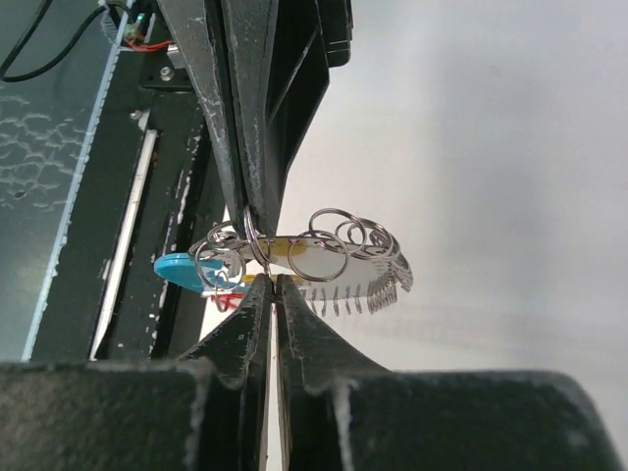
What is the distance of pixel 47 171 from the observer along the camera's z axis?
0.417m

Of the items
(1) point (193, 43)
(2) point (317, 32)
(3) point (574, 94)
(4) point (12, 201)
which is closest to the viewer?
(1) point (193, 43)

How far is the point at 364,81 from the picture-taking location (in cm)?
40.9

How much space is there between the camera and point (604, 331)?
1.092 feet

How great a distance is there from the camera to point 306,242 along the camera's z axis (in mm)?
156

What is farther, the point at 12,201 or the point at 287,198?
the point at 12,201

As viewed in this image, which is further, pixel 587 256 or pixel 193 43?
pixel 587 256

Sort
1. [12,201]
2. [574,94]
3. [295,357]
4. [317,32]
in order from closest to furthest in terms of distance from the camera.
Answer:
[295,357] < [317,32] < [574,94] < [12,201]

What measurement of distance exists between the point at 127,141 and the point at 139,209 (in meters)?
0.076

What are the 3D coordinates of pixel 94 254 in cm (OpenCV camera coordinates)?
(-21.1, 1.8, 38.8)

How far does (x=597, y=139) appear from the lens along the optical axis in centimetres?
37.1

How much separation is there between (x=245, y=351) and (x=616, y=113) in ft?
1.364

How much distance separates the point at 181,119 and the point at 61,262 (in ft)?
0.604

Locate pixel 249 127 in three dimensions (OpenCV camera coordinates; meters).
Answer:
(-0.020, -0.033, 0.129)

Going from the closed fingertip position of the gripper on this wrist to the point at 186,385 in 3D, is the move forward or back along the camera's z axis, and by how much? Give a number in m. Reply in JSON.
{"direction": "back", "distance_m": 0.116}

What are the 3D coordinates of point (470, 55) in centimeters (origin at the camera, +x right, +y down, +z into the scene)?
(14.4, -16.7, 40.3)

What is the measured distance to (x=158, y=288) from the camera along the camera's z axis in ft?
1.229

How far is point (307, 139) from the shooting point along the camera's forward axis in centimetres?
40.0

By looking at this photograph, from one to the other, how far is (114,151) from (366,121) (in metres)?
0.253

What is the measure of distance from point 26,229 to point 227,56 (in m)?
0.387

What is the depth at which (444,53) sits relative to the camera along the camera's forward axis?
40.7 cm

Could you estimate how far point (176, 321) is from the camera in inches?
14.83

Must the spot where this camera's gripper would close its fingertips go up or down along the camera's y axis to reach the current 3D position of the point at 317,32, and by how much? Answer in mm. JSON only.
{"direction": "up", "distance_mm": 93}

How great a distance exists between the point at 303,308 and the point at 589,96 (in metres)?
0.387

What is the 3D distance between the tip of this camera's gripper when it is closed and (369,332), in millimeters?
218

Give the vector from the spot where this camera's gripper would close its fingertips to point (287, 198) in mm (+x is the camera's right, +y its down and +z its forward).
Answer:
(-10, -51, 238)

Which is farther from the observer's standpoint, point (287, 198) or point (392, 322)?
point (287, 198)
